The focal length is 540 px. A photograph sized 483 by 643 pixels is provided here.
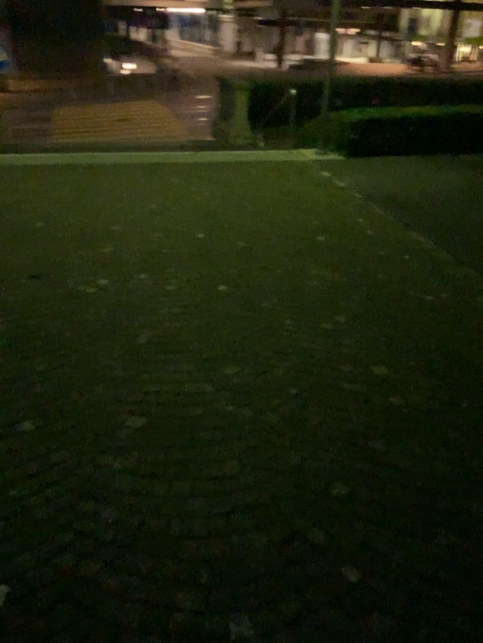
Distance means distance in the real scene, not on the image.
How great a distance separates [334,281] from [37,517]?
2969 mm

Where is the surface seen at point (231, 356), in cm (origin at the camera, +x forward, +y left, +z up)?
(345, 6, -27)

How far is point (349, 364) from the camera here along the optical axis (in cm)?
339

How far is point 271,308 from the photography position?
159 inches

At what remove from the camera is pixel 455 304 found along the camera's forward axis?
4180 mm

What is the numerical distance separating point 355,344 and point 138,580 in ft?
6.89

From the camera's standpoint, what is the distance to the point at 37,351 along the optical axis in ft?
11.2

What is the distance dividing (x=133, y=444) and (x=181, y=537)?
0.62 m

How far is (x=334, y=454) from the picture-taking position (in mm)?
2678

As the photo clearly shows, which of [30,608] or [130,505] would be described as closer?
[30,608]

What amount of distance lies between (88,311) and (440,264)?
3140mm

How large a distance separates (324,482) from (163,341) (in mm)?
1511

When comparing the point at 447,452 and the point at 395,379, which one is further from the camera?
the point at 395,379

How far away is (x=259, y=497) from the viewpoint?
243cm

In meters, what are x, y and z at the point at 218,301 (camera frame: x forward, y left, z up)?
(4.12, 0.17, 0.10)

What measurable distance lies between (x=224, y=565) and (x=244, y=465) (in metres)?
0.56

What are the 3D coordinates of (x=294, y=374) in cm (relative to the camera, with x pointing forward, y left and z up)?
(329, -33, -37)

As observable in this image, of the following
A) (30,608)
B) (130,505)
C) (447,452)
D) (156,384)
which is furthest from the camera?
(156,384)

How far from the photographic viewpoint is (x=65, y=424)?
281cm

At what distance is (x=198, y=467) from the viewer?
259cm

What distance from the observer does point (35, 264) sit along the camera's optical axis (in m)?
4.67

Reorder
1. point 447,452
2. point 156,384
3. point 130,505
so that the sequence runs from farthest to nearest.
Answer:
point 156,384 > point 447,452 > point 130,505
